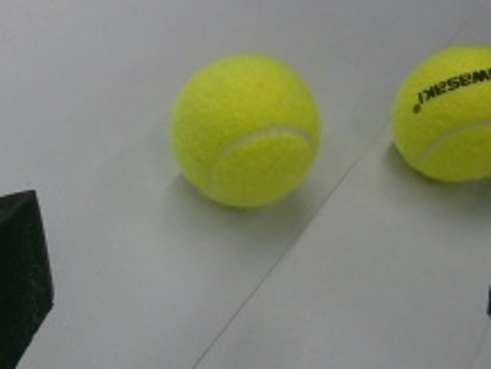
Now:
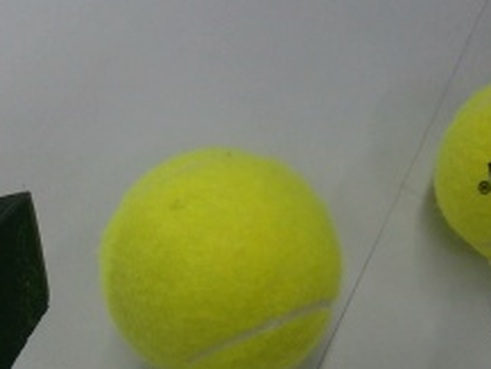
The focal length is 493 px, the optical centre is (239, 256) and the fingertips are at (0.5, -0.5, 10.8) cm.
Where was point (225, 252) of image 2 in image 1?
[251, 83]
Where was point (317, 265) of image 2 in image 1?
[303, 108]
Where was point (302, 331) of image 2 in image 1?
[292, 143]
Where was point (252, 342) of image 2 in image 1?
[262, 140]
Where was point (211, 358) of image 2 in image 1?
[237, 148]
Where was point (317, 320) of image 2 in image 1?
[302, 144]
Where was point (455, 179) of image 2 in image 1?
[400, 112]
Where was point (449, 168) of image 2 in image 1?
[397, 106]
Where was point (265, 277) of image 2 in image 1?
[274, 99]
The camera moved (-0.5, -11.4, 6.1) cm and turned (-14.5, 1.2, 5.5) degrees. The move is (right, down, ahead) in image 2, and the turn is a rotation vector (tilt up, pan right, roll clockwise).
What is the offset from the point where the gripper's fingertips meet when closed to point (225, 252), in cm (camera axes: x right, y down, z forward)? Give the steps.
Match in image 1: (251, 83)
Lens distortion: small
With the camera's turn undone = (251, 83) rotated by (14.5, -1.2, -5.5) degrees = (216, -74)
Disparity in y = -74 - 252 = -326 px
Pixels from centre = -74 - 256 = -330 px
Depth = (focal length * move down - pixels from centre * move ahead) / disparity = (493 * (-11.4) - (-330) * 6.1) / (-326) = (-5620.2 - (-2013)) / (-326) = -3607.2 / (-326) = 11.1 cm
Right of the camera = (x - centre x) * depth / focal length = (225 - 239) * 11.1 / 493 = -0.3 cm
Down from the camera = (y - centre y) * depth / focal length = (252 - 256) * 11.1 / 493 = -0.1 cm
From the fingertips = (right, down, depth) - fingertips = (-0.3, -0.1, 11.1) - (0.5, -0.5, 10.8) = (-0.8, 0.4, 0.3) cm
Between the fingers? yes
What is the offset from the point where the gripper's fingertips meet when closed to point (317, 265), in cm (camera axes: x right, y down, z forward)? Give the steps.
Match in image 1: (303, 108)
Lens distortion: small
With the camera's turn undone = (303, 108) rotated by (14.5, -1.2, -5.5) degrees = (277, -48)
Disparity in y = -48 - 265 = -313 px
Pixels from centre = -48 - 256 = -304 px
Depth = (focal length * move down - pixels from centre * move ahead) / disparity = (493 * (-11.4) - (-304) * 6.1) / (-313) = (-5620.2 - (-1854.4)) / (-313) = -3765.8 / (-313) = 12.0 cm
Right of the camera = (x - centre x) * depth / focal length = (317 - 239) * 12.0 / 493 = 1.9 cm
Down from the camera = (y - centre y) * depth / focal length = (265 - 256) * 12.0 / 493 = 0.2 cm
From the fingertips = (right, down, depth) - fingertips = (1.9, 0.2, 12.0) - (0.5, -0.5, 10.8) = (1.4, 0.7, 1.2) cm
Between the fingers? maybe
